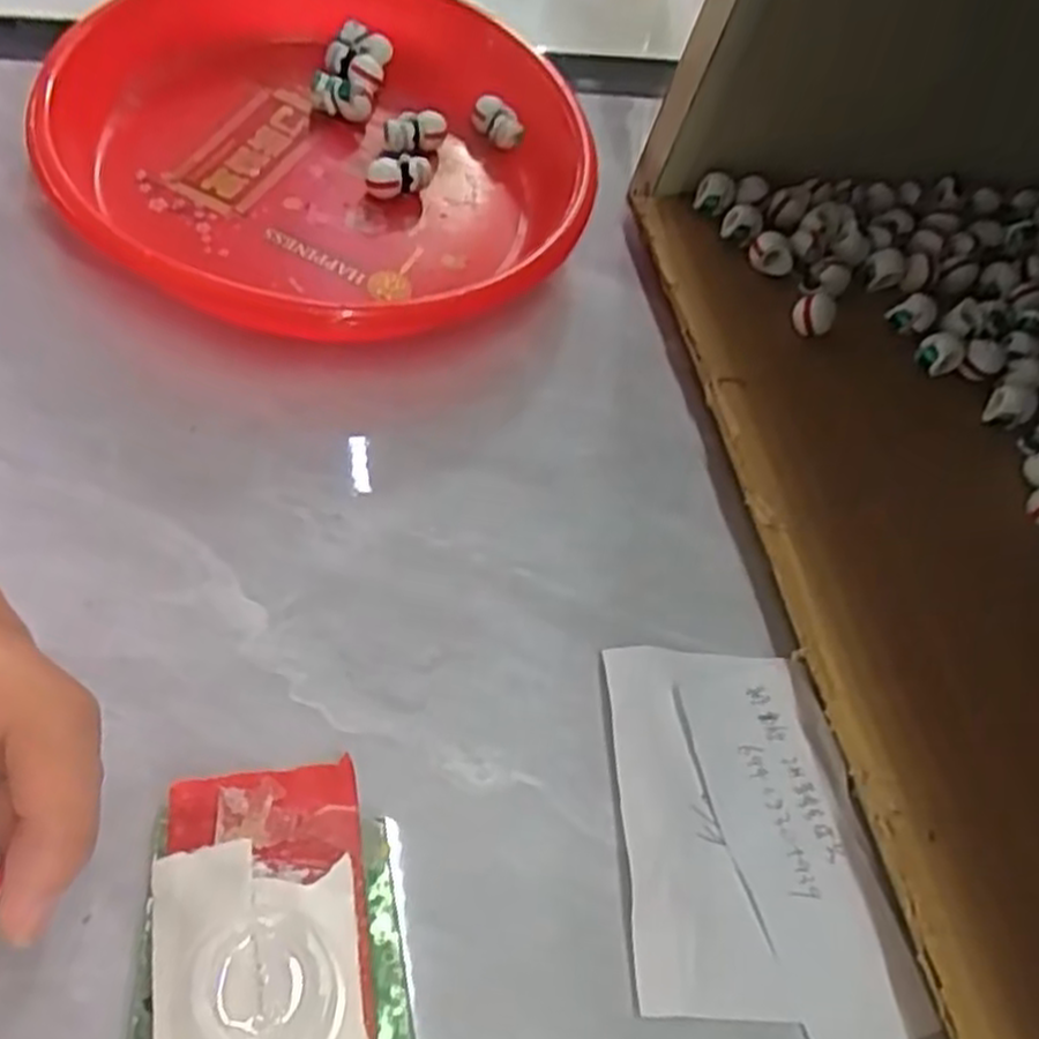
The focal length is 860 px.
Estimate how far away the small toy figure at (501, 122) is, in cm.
34.9
